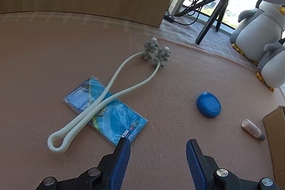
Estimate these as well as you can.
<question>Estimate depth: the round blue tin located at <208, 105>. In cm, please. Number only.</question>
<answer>27.4</answer>
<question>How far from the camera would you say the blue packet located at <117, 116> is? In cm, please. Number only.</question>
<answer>20.7</answer>
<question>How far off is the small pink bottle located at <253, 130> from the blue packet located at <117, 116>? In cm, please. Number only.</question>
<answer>27.2</answer>
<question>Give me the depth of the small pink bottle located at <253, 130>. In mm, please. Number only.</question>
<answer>286</answer>
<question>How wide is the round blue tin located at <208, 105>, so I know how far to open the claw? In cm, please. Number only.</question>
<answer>5.1</answer>
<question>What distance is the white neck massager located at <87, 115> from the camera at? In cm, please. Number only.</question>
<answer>17.9</answer>
